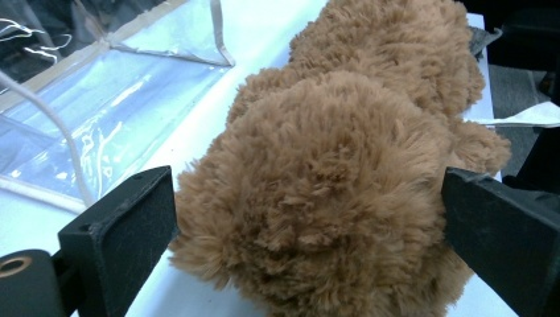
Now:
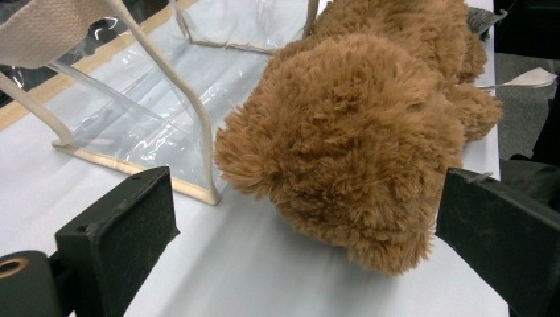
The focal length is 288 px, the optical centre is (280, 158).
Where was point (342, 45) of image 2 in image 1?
[324, 91]
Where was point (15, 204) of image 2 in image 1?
out of view
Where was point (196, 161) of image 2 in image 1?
hidden
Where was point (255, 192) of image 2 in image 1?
[213, 280]
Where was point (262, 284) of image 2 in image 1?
out of view
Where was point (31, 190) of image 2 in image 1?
out of view
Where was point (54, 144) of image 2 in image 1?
out of view
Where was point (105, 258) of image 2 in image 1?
on the gripper
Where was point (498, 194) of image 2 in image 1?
on the gripper
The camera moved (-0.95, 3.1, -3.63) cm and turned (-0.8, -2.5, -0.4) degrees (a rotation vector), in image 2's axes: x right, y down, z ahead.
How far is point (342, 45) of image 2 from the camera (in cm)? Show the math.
Match in image 1: (324, 91)
Lens distortion: small
Without the rotation = (324, 91) rotated by (0.8, 2.5, 0.4) degrees = (338, 87)
Disparity in y = 87 - 45 = 42 px
Pixels from centre = 87 - 158 = -71 px
Depth = (focal length * move down - pixels from centre * move ahead) / disparity = (288 * 3.1 - (-71) * (-3.63)) / 42 = (892.8 - 257.73) / 42 = 635.07 / 42 = 15.1 cm
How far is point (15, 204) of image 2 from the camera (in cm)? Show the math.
Match in image 1: out of view, so can't triangulate
Depth ~ 26.2 cm
